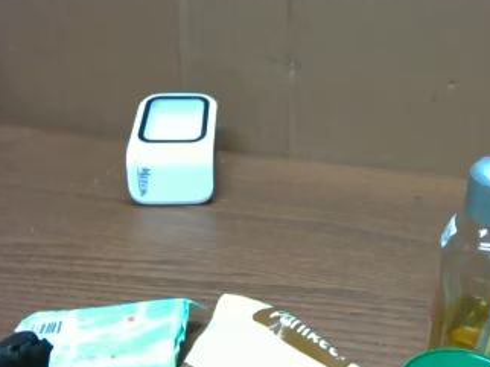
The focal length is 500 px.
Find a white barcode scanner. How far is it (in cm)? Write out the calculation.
Location: (169, 159)
Edge pixels: (127, 149), (213, 149)
Apparent size = 213 - 127 = 86 px
Physical size ≈ 8.9 cm
Distance = focal length * physical size / apparent size = 500 * 8.9 / 86 = 51.7 cm
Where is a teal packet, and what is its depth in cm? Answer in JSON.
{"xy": [116, 341], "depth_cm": 31.2}
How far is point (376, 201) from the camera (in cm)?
54.7
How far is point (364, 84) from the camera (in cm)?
58.7
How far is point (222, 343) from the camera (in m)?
0.284
